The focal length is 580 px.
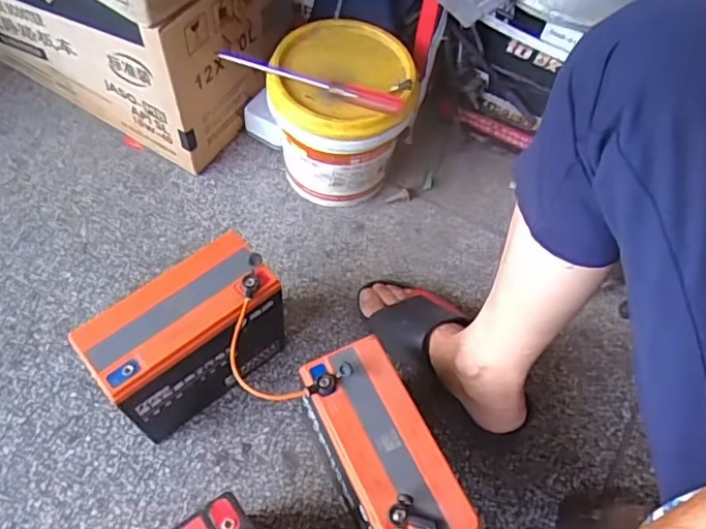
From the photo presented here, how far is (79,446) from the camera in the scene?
622mm

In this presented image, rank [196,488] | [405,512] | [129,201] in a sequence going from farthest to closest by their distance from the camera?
[129,201] → [196,488] → [405,512]

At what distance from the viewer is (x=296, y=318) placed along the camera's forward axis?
28.28 inches

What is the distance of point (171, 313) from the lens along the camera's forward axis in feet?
1.75

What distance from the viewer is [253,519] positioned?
59.6 centimetres

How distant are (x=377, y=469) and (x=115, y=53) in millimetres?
572

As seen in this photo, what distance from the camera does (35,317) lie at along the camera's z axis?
2.292 feet

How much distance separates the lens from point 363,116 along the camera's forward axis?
660mm

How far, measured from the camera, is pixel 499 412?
0.59 metres

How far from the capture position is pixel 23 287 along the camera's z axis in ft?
2.36

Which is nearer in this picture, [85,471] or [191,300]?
[191,300]

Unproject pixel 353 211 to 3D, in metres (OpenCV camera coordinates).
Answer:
(0.000, -0.074, 0.812)

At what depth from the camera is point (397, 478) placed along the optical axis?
18.30 inches

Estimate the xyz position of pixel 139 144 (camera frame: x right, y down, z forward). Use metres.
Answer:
(-0.312, -0.175, 0.843)

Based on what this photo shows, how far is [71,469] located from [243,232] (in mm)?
350

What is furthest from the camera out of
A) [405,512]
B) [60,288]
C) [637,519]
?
[60,288]

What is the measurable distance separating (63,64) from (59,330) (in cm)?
38.2

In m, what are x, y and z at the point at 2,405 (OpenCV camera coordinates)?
(-0.395, 0.159, 0.641)

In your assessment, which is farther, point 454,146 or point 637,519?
point 454,146

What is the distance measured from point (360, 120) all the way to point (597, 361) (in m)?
0.41

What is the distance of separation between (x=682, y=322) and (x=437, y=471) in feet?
0.72

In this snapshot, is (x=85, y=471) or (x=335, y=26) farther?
(x=335, y=26)

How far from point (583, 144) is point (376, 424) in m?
0.27
